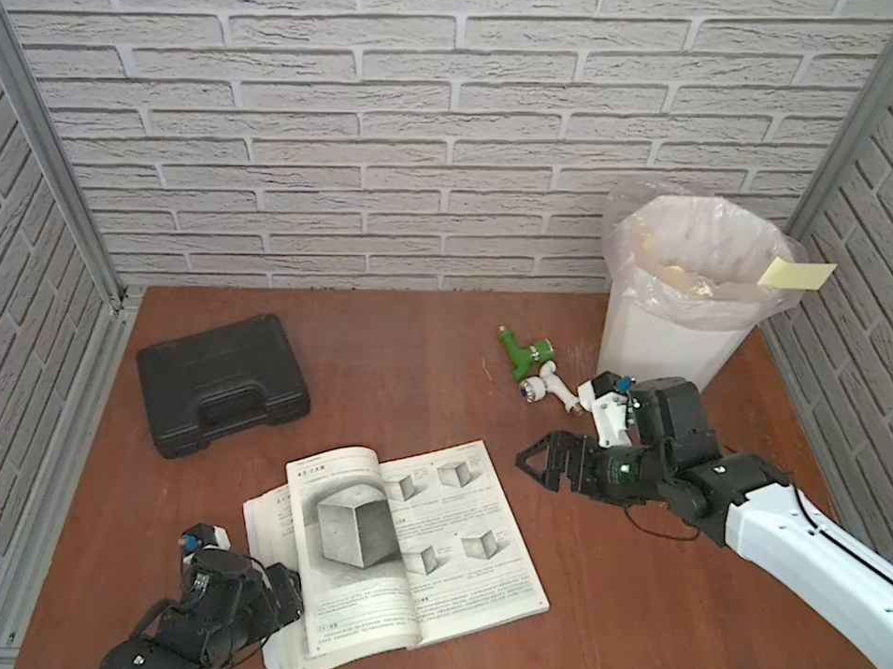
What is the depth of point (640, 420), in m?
0.685
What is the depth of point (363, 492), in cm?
90.0
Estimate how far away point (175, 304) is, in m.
1.223
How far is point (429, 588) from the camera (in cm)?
88.2
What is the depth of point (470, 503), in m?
0.950
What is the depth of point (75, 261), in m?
1.137
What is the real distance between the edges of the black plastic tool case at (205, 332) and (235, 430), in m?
0.169
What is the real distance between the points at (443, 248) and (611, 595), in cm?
62.5
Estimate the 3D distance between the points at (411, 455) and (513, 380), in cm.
21.7
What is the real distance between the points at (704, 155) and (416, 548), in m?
0.741
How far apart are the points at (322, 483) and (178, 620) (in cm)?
29.8
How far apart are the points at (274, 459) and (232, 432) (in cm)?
7.5
